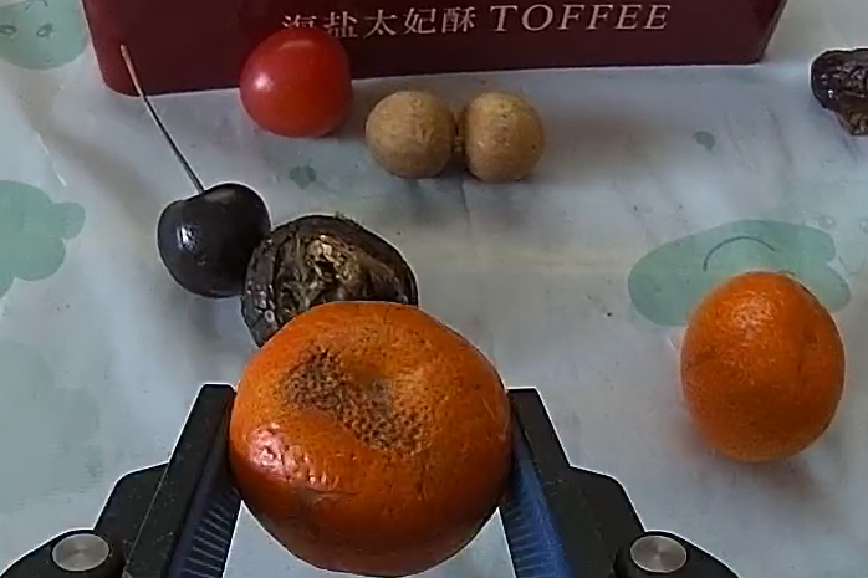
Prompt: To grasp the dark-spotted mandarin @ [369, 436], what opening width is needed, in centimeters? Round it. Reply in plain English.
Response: The real width of the dark-spotted mandarin @ [369, 436] is roughly 4 centimeters.

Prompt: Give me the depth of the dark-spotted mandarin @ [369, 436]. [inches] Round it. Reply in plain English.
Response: The estimated depth of the dark-spotted mandarin @ [369, 436] from the camera is 4 inches.

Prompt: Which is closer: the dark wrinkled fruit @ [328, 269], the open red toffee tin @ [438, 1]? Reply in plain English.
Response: Between the dark wrinkled fruit @ [328, 269] and the open red toffee tin @ [438, 1], the lens is nearest to the dark wrinkled fruit.

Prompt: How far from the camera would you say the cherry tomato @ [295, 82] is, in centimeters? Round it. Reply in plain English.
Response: The cherry tomato @ [295, 82] has a depth from the camera of 20 centimeters.

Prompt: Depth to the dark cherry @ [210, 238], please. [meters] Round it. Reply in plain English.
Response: From the viewpoint of this photo, the dark cherry @ [210, 238] is 0.17 meters away.

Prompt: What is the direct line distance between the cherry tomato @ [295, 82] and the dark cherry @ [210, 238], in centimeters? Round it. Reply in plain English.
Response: In the real scene, the cherry tomato @ [295, 82] and the dark cherry @ [210, 238] are separated by 5 centimeters, point to point.

